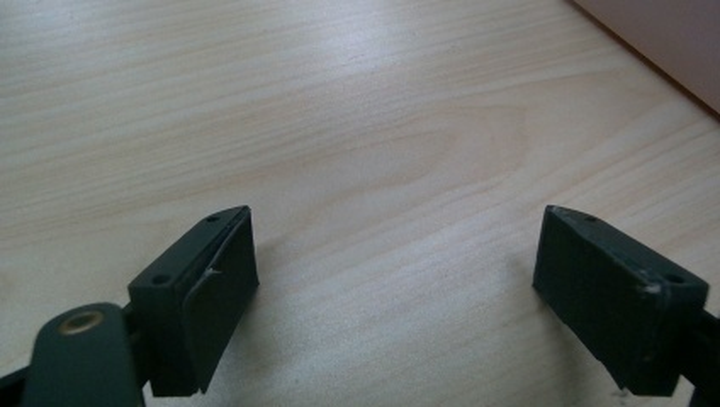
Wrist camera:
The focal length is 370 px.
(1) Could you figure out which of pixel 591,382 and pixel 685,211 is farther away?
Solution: Pixel 685,211
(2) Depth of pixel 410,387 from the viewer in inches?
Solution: Around 3.5 inches
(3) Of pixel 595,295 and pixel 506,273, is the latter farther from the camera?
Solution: Yes
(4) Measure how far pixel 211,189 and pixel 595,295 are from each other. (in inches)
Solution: Around 4.2 inches
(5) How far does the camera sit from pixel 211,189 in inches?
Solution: Around 4.6 inches
